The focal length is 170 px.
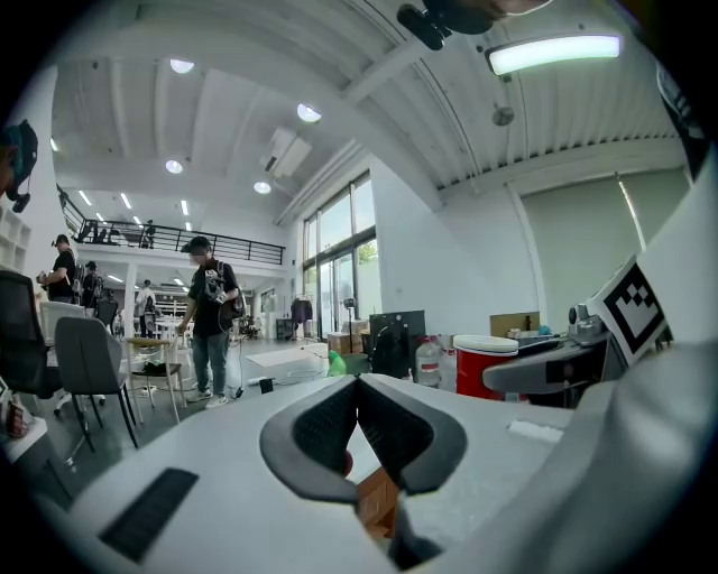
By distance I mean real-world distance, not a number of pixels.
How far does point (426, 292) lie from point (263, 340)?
5.35 meters

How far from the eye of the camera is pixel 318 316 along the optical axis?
4868 mm

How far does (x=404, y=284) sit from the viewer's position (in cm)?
269.5

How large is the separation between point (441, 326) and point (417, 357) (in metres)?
0.76

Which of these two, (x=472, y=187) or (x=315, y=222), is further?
(x=315, y=222)

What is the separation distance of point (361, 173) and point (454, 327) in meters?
4.11

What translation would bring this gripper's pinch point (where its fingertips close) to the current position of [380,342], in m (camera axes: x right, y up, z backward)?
(0.260, -0.603, -1.909)

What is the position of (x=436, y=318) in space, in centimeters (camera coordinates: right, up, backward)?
(112.8, -43.2, -231.0)

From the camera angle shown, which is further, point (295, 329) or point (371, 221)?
point (295, 329)

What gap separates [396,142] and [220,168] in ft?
18.55

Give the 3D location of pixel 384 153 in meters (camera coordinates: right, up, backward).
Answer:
(0.236, 1.285, -1.332)

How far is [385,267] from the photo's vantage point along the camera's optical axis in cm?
296.1

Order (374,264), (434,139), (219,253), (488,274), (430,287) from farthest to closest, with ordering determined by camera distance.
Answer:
(219,253), (374,264), (430,287), (488,274), (434,139)

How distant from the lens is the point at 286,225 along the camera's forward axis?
243.75 inches

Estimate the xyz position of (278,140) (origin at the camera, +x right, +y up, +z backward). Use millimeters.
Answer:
(-1979, 3677, -3146)

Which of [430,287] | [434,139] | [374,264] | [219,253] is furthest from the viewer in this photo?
[219,253]

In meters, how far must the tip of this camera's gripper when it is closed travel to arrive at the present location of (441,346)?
2.09

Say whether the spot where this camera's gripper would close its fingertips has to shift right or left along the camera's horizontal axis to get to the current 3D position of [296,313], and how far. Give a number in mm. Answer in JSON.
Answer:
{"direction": "left", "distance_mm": 1827}

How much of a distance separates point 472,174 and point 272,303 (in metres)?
6.83

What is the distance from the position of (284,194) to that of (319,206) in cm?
165.8

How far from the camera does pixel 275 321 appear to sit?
5532mm

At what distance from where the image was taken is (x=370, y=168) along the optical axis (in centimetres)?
328.1

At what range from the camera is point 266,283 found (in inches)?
252.19

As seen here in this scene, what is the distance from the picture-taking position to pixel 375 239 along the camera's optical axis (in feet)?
11.63

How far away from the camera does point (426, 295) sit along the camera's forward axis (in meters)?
2.43

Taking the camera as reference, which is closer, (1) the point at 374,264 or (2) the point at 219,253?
(1) the point at 374,264

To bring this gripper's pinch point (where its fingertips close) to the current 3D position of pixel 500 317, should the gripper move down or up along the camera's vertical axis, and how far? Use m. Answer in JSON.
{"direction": "down", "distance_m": 0.291}
